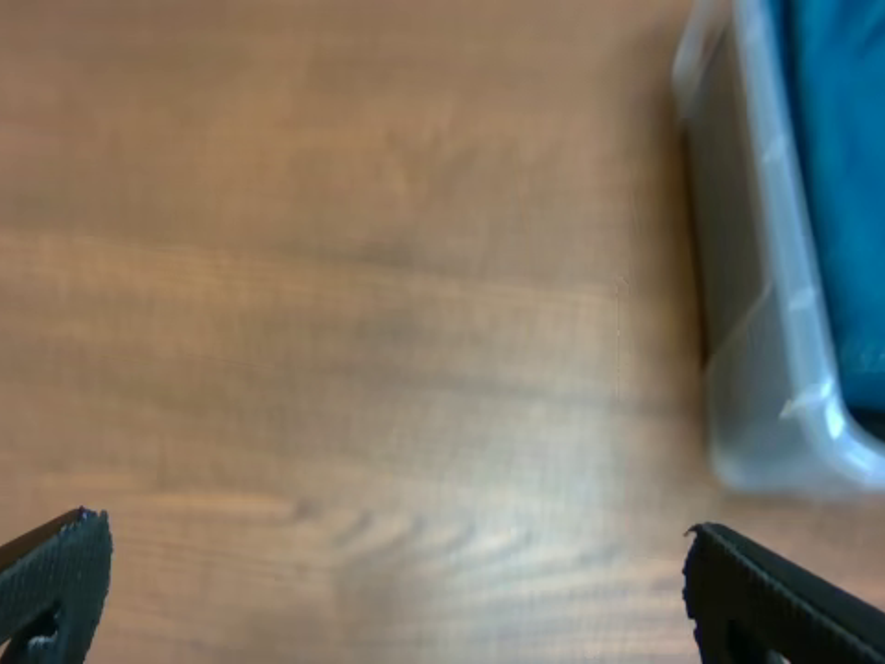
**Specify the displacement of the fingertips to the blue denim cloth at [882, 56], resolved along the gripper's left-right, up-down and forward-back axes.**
26.8 cm right, 6.6 cm up, 29.0 cm forward

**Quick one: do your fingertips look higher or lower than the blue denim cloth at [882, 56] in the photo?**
lower

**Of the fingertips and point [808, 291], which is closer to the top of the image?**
point [808, 291]

